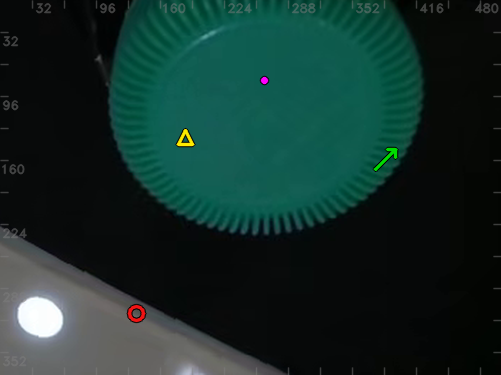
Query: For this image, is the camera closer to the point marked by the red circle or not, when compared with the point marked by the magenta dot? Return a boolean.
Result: false
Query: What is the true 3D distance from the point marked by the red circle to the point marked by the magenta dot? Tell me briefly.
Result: About 62.5cm, straight-line.
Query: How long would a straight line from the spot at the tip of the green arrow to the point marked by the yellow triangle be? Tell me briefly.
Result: I'd say 2.6cm.
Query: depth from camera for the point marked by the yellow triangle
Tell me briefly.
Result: Depth: 6.9cm.
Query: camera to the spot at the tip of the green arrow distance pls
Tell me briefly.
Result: It's about 7.3cm away.
